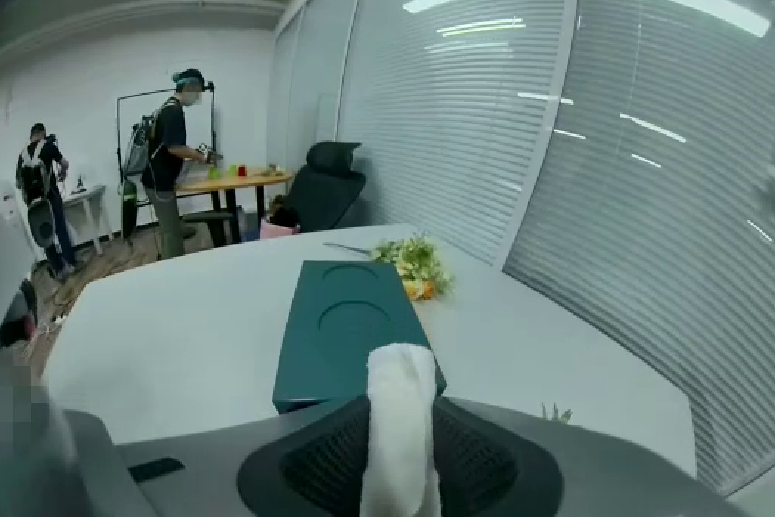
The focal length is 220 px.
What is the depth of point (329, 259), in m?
0.51
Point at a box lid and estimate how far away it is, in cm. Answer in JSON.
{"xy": [344, 327], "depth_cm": 23.8}
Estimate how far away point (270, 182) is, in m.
1.42
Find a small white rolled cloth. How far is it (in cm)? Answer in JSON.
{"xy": [399, 445], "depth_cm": 9.5}
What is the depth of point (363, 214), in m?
1.12
